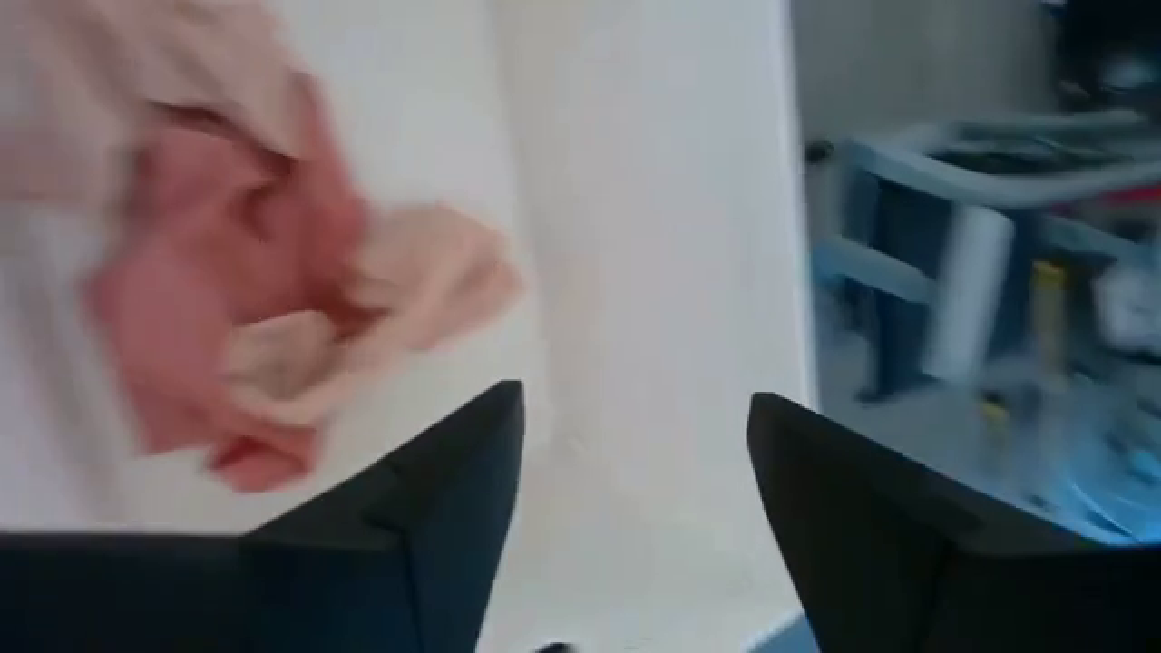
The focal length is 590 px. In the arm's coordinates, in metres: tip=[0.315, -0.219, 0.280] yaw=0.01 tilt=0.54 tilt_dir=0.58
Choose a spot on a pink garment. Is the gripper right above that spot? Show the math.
Pink garment: pixel (236, 311)
Where the gripper would land: (399, 329)
Error right in the image ≈ -0.081 m
Error up in the image ≈ 0.013 m
Image right, in the arm's axes = (cos(yaw), sin(yaw)) = (cos(0.01), sin(0.01)) = (1.000, 0.010)
Image up, in the arm's axes = (-sin(yaw), cos(yaw)) = (-0.010, 1.000)
Move = error right * image right + error up * image up = -0.081 * (1.000, 0.010) + 0.013 * (-0.010, 1.000) = (-0.081, 0.012) m
Target = tip + move = (0.315, -0.219) + (-0.081, 0.012) = (0.234, -0.207) m
Length of the move = sqrt((-0.081)^2 + 0.012^2) = 0.082 m
Lined up (within 0.02 m)? 0.082 >= 0.02, so no
